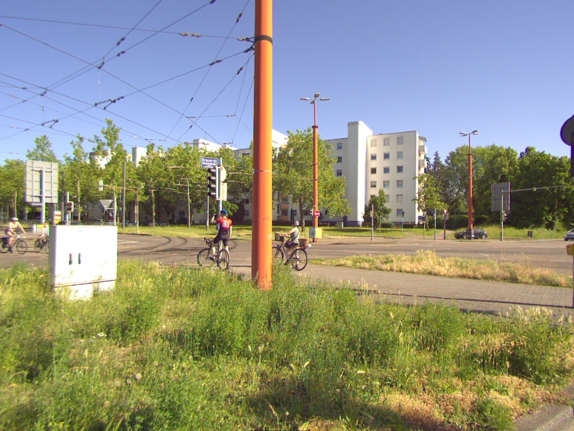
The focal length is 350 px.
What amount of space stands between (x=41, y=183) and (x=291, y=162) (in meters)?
35.0

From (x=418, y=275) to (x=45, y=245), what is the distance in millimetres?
9050

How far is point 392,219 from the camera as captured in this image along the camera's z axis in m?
71.5

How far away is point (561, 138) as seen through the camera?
22.8ft

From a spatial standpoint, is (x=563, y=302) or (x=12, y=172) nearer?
(x=563, y=302)

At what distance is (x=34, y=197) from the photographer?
2890cm

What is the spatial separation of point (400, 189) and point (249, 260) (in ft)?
222

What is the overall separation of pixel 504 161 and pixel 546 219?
18.5m

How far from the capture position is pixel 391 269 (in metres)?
11.4

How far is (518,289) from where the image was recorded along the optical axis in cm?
816

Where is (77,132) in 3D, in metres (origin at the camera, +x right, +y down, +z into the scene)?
(-30.18, -11.46, 50.42)

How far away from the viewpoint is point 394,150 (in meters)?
71.6

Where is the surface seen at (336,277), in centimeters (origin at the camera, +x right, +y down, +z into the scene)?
(138, 164, 981)

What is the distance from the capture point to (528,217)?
5941 cm

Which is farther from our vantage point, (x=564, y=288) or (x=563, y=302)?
(x=564, y=288)

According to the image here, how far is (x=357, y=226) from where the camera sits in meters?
62.6

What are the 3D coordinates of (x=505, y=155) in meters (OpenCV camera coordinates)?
(47.42, -12.51, 77.45)

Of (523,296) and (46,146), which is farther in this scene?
(46,146)

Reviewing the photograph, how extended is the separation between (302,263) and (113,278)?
18.5 ft

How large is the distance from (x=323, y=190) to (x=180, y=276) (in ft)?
165

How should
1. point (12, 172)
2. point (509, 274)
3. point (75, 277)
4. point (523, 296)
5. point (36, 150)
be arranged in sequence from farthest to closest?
point (12, 172) > point (36, 150) > point (509, 274) > point (523, 296) > point (75, 277)

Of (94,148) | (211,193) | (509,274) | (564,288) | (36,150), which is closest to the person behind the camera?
(564,288)

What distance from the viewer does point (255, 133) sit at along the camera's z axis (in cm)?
764
